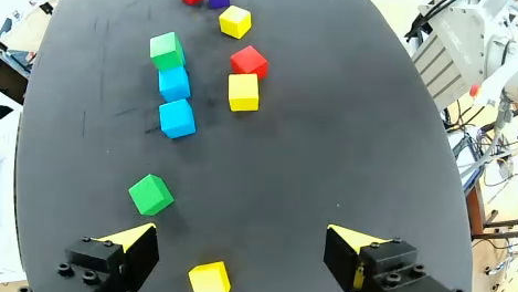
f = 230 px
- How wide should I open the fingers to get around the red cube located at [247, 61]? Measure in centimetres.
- Approximately 4 cm
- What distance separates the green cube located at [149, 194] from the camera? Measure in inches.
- Approximately 8 in
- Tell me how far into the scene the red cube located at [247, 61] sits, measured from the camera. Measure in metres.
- Approximately 0.25 m
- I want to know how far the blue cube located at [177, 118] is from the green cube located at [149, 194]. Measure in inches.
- Approximately 3 in
